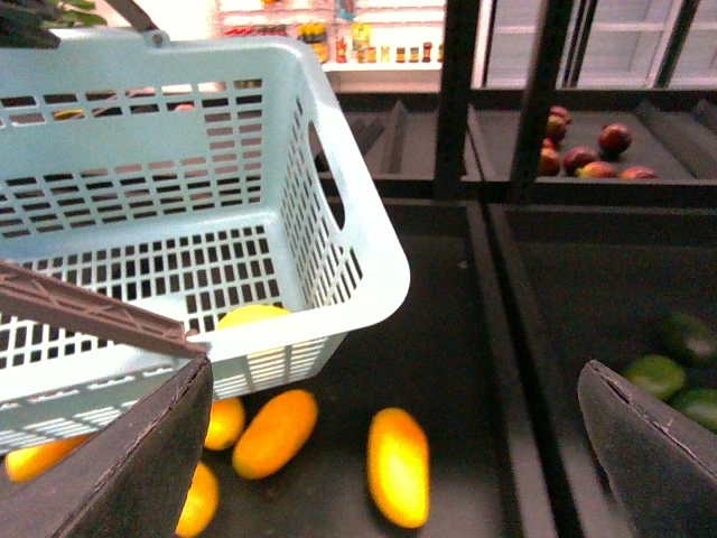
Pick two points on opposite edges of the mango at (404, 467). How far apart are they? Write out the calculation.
Real size ≈ 6.1 cm
Edge pixels: (366, 467), (429, 467)
Size in pixels = 429 − 366 = 63 px
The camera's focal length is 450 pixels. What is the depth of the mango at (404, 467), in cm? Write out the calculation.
Distance from the camera = focal length × real size ÷ size in pixels = 450 × 6.1 ÷ 63 = 43.6 cm
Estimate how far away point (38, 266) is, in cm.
44.8
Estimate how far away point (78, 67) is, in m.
0.349
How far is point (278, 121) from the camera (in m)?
0.426
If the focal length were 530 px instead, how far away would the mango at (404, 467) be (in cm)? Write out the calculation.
Distance from the camera = focal length × real size ÷ size in pixels = 530 × 6.1 ÷ 63 = 51.3 cm
